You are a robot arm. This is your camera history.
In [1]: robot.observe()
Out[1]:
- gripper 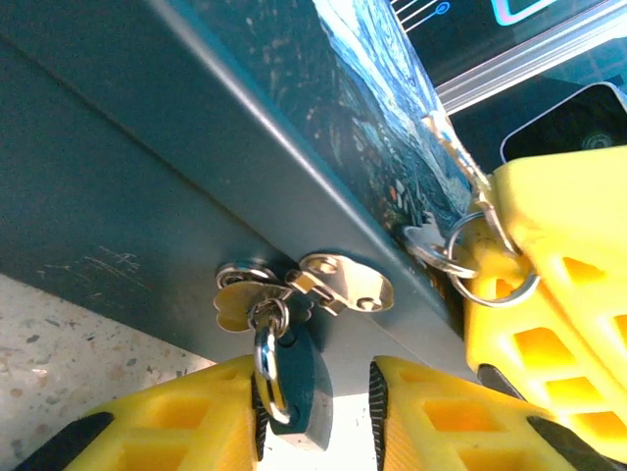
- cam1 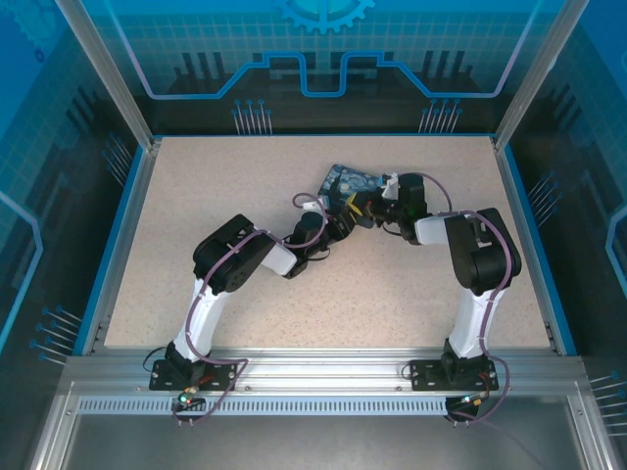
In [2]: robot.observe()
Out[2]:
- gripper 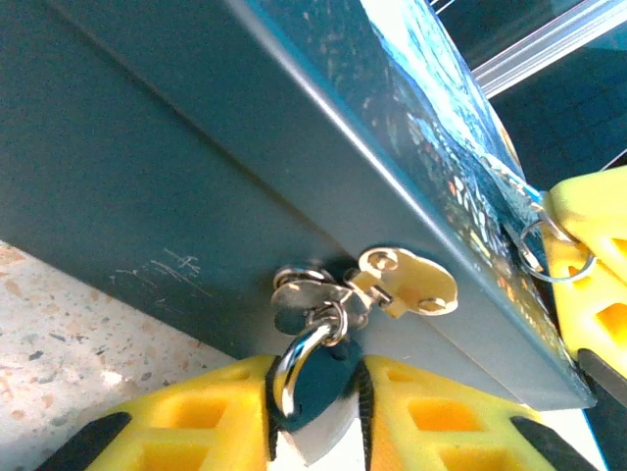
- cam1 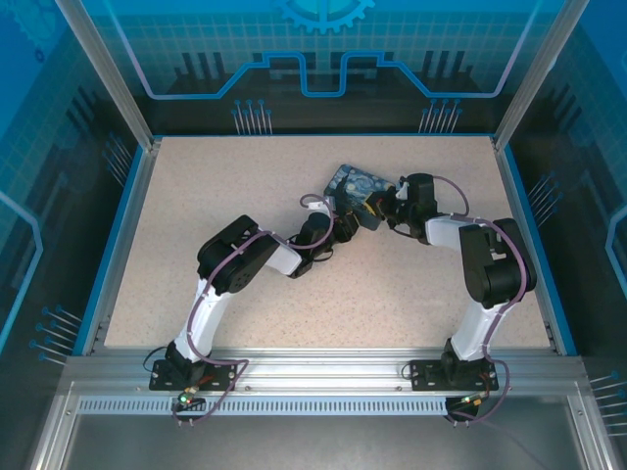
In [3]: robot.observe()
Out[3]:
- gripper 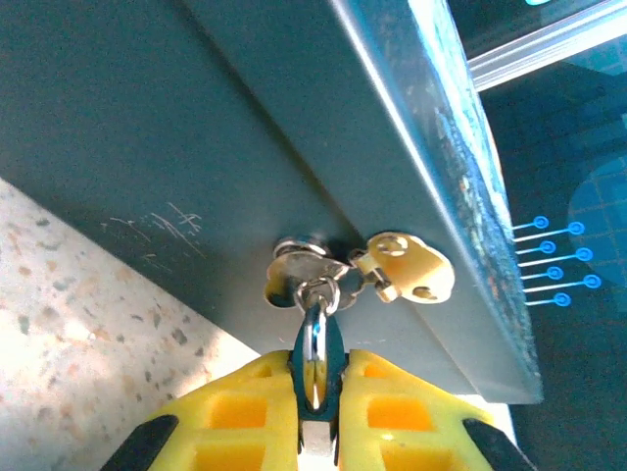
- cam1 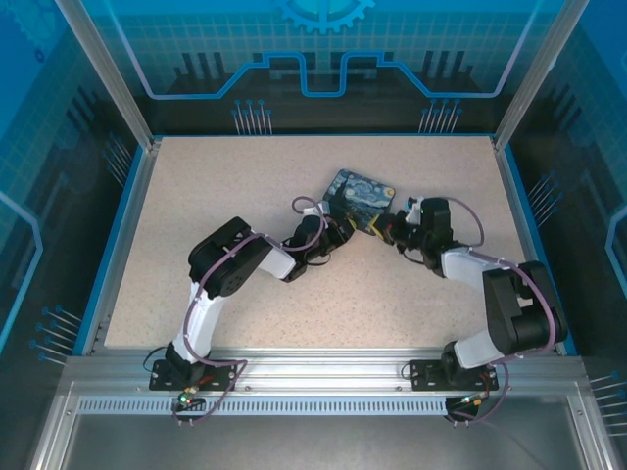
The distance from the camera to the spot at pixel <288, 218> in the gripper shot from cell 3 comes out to 66 mm.
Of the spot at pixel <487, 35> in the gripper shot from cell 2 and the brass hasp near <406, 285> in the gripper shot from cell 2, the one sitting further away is the spot at pixel <487, 35> in the gripper shot from cell 2.
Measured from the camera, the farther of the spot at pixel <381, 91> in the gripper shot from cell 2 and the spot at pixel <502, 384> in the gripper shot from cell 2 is the spot at pixel <502, 384> in the gripper shot from cell 2.
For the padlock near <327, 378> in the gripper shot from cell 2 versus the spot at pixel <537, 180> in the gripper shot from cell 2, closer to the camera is the padlock near <327, 378> in the gripper shot from cell 2.
